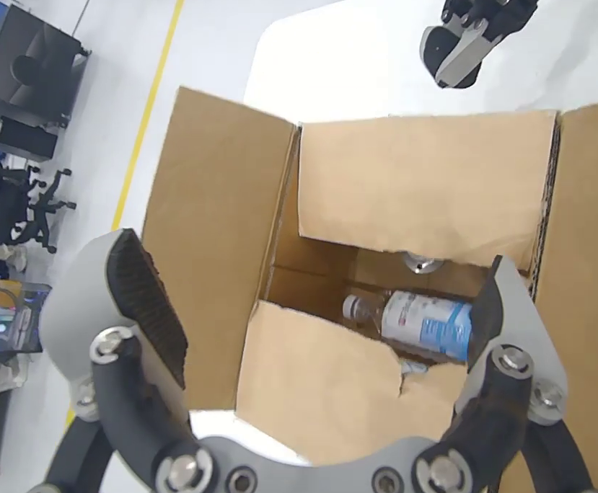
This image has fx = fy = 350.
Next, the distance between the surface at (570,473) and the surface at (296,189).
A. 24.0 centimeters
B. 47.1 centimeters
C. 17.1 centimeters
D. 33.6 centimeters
D. 33.6 centimeters

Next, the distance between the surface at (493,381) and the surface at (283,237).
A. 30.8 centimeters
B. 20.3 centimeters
A. 30.8 centimeters

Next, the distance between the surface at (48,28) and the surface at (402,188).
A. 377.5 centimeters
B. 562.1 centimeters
A. 377.5 centimeters

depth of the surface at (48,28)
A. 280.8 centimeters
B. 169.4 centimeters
A. 280.8 centimeters

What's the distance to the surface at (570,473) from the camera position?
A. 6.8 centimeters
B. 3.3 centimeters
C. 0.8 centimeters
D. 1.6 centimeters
A. 6.8 centimeters

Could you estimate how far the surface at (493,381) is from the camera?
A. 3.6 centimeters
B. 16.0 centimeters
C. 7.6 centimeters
C. 7.6 centimeters

